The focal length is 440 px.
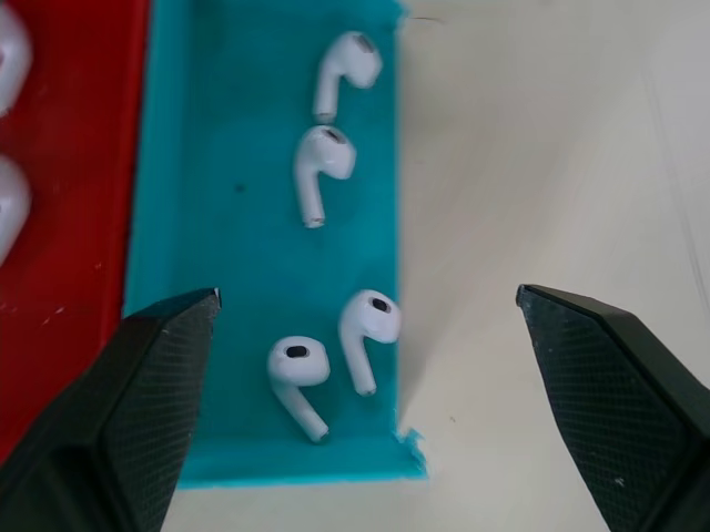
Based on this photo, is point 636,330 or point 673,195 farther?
point 673,195

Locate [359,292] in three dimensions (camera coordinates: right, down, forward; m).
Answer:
(0.005, 0.011, 0.186)

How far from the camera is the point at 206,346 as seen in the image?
9.8cm

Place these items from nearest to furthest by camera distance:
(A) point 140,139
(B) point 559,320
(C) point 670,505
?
(C) point 670,505 → (B) point 559,320 → (A) point 140,139

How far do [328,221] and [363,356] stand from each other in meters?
0.061

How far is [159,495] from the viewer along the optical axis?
0.232 feet

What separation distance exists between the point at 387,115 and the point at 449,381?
0.417 ft

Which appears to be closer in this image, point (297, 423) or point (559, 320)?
point (559, 320)

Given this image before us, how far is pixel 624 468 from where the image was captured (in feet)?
0.221

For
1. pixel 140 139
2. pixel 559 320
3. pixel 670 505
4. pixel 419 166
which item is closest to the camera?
pixel 670 505

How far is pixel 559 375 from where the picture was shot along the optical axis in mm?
86

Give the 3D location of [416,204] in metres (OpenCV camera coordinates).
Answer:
(0.032, -0.029, 0.206)

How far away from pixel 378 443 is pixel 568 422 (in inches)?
4.16

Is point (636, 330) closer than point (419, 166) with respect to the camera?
Yes

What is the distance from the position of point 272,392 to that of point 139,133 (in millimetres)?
105

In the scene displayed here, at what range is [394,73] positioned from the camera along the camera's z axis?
216mm

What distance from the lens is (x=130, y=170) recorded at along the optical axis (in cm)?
14.2

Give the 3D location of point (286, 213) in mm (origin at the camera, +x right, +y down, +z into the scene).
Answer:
(-27, -23, 190)

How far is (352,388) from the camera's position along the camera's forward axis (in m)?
0.180

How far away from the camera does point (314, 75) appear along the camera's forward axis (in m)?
0.204

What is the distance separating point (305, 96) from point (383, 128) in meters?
0.039

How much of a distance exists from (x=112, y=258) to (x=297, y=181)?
82 millimetres

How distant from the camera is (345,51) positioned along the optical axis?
0.646 ft
